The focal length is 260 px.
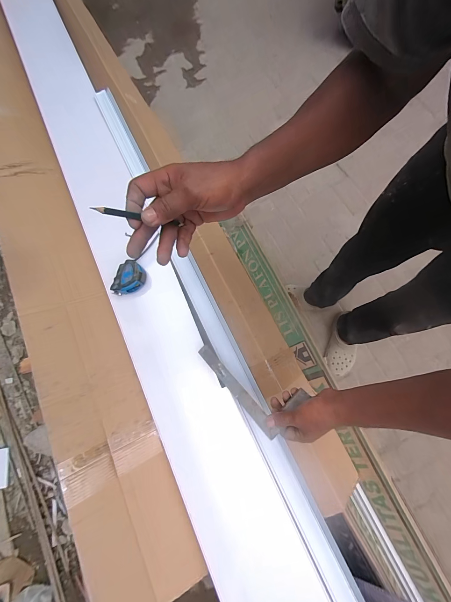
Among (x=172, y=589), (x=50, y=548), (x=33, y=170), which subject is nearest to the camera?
(x=172, y=589)

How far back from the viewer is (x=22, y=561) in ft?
3.307

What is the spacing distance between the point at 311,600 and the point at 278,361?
0.610 metres

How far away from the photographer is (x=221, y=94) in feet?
5.216

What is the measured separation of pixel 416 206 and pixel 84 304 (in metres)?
0.887

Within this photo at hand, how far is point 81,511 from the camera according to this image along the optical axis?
0.575 meters

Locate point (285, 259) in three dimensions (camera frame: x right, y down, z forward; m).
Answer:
(0.302, -0.214, 1.312)

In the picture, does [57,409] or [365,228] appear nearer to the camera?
[57,409]

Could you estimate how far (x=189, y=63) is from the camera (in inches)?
64.05

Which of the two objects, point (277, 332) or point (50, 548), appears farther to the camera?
point (50, 548)

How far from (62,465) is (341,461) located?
2.275ft

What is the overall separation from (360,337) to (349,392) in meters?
0.674

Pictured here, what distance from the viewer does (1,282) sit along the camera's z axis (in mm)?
1378

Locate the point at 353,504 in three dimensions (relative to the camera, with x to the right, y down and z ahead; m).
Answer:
(0.312, 0.494, 0.643)

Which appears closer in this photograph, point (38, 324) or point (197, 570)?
point (197, 570)

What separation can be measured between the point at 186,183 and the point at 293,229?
113.0 centimetres

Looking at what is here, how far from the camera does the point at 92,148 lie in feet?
3.496

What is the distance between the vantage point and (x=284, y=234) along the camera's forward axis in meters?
1.308

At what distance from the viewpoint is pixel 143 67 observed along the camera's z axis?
162.5 centimetres

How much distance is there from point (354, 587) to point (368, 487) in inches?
7.64

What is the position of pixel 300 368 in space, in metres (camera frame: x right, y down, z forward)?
(0.212, 0.187, 0.736)

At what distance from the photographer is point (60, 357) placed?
689mm

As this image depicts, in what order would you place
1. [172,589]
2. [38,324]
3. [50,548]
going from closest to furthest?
1. [172,589]
2. [38,324]
3. [50,548]
